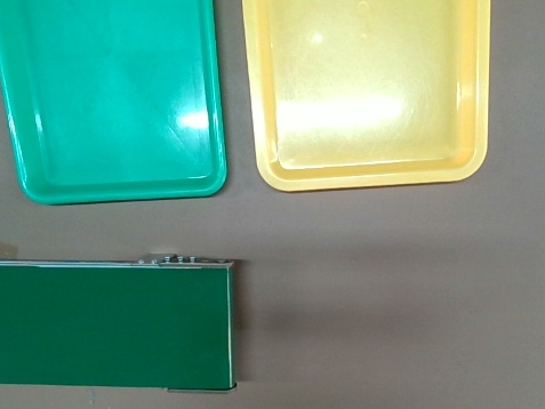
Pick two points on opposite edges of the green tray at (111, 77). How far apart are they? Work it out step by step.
Real size ≈ 25.1 cm
Edges: (5, 100), (219, 89)
Size in the image = √((219 − 5)² + (100 − 89)²) = 214 px
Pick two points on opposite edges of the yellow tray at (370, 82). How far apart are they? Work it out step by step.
Real size ≈ 26.6 cm
Edges: (251, 92), (487, 92)
Size in the image = 487 − 251 = 236 px
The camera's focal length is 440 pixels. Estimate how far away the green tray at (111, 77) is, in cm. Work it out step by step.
Depth = focal length × real size ÷ size in the image = 440 × 25.1 ÷ 214 = 51.6 cm
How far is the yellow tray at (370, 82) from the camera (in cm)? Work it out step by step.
Depth = focal length × real size ÷ size in the image = 440 × 26.6 ÷ 236 = 49.6 cm
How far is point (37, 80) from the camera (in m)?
0.525
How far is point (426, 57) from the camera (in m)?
0.506
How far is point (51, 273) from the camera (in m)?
0.502
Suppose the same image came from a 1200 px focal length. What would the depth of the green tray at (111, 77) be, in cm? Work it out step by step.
Depth = focal length × real size ÷ size in the image = 1200 × 25.1 ÷ 214 = 140.7 cm
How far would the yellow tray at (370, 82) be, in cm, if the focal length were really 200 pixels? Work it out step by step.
Depth = focal length × real size ÷ size in the image = 200 × 26.6 ÷ 236 = 22.5 cm
